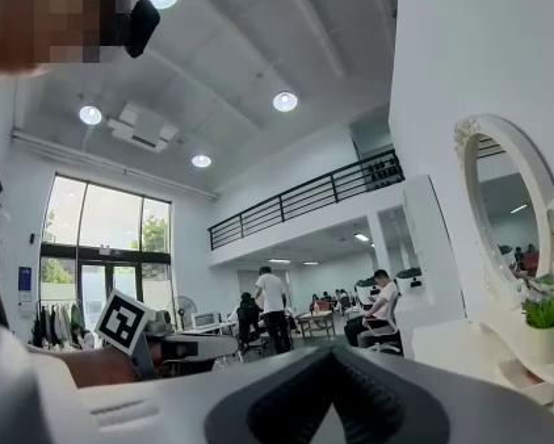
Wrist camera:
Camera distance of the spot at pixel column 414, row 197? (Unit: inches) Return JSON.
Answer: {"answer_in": 60.1}
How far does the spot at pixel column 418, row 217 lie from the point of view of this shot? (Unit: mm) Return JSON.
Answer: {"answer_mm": 1469}
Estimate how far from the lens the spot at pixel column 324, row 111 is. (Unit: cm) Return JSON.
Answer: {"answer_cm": 504.5}
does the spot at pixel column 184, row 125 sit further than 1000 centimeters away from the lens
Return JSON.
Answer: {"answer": false}
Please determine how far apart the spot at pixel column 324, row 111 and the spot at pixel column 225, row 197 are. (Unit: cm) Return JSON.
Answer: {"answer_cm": 425.9}
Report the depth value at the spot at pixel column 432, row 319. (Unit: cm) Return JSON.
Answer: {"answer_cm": 119.3}
